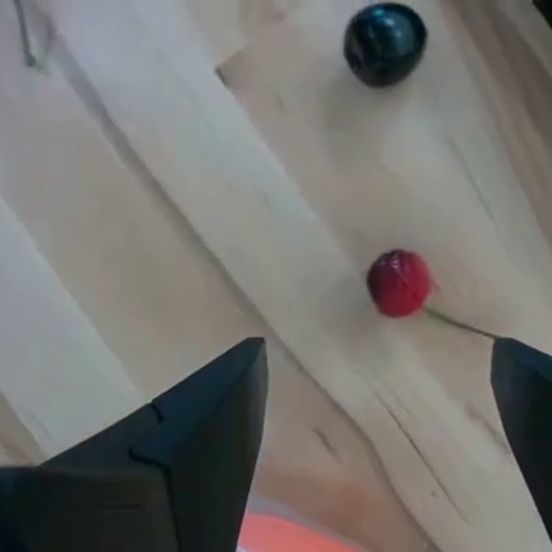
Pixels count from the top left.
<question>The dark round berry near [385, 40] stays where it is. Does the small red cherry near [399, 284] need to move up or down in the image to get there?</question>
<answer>up</answer>
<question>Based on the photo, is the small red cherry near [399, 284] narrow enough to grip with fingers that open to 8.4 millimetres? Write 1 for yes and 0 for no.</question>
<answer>0</answer>
